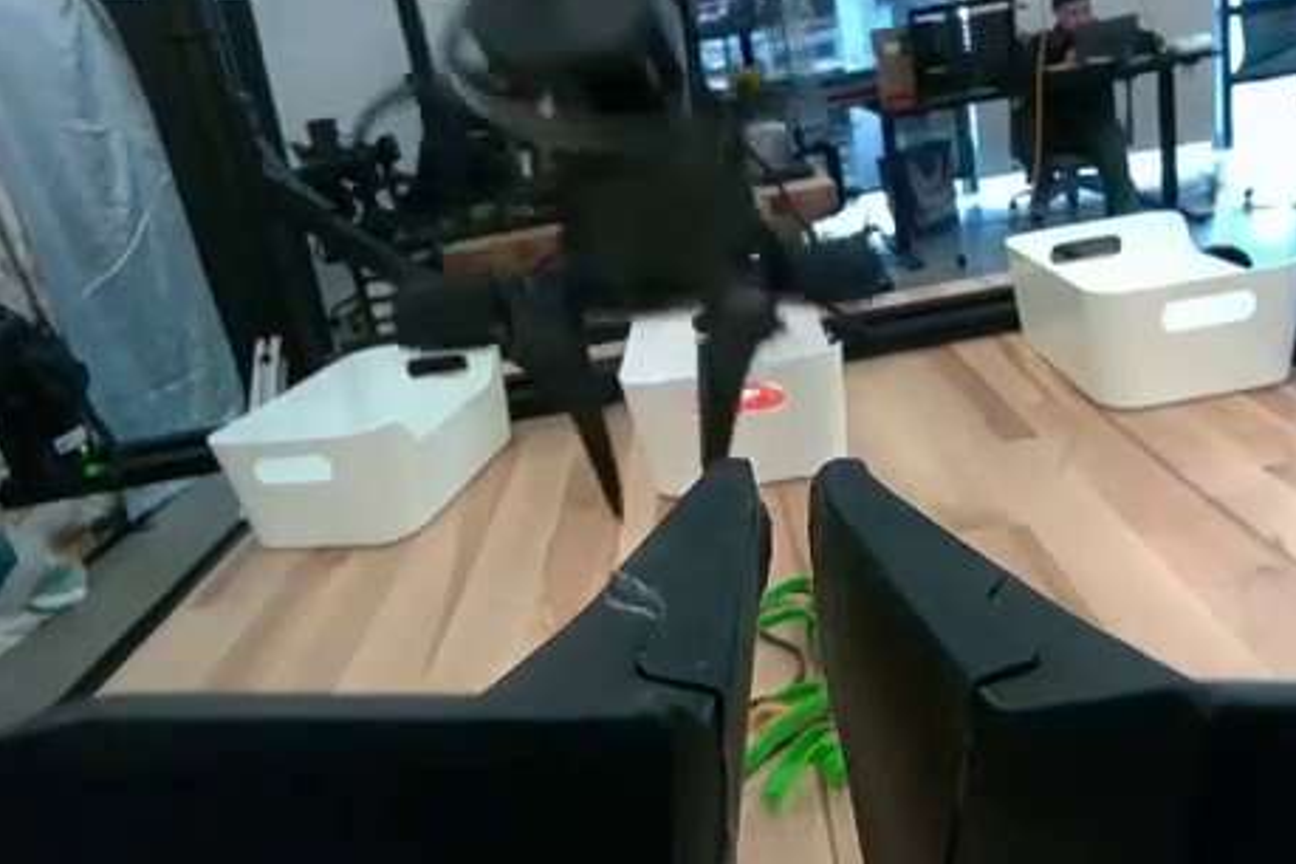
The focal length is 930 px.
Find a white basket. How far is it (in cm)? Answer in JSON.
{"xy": [354, 456], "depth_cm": 56.8}
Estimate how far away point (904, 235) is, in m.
3.69
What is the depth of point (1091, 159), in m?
3.54
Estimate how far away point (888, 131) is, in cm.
360.8
